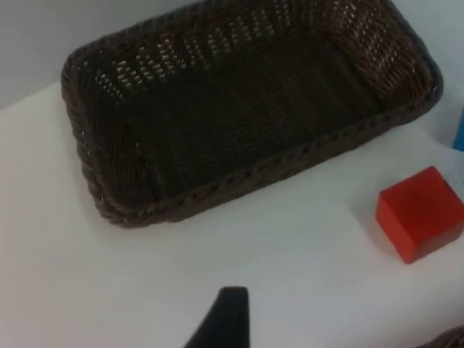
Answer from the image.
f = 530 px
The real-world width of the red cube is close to 63 mm.
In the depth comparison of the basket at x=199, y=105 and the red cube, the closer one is the red cube.
